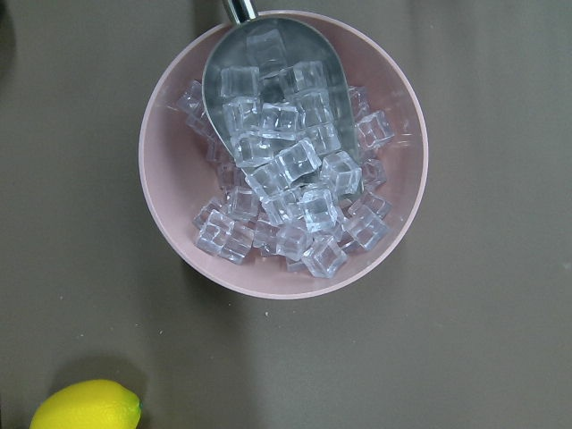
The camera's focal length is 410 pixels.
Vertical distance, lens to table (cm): 38
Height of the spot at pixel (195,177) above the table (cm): 3
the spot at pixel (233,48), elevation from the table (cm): 10
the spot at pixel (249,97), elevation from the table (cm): 8
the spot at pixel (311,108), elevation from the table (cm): 9
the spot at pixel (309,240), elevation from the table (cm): 8
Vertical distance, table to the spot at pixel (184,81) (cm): 8
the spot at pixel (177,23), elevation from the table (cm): 0
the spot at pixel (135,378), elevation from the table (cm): 0
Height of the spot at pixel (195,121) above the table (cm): 5
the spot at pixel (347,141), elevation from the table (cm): 9
